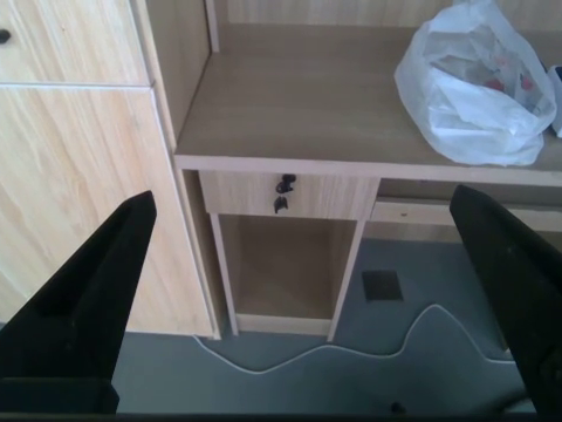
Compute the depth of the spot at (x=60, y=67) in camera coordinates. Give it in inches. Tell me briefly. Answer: 18.5 inches.
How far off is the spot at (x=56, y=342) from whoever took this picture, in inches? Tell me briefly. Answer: Roughly 3.0 inches from the viewpoint.
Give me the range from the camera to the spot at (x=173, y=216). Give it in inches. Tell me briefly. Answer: Maybe 26.4 inches.
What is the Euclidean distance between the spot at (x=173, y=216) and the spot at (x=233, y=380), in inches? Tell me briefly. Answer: The distance is about 21.9 inches.
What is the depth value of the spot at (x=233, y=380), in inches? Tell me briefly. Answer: Depth: 39.5 inches.
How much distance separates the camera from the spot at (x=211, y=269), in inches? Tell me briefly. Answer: 34.1 inches or so.
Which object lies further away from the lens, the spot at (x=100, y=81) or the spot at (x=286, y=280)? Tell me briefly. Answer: The more distant is the spot at (x=286, y=280).
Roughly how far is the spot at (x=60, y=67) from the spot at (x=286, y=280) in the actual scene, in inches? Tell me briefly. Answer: About 30.5 inches.
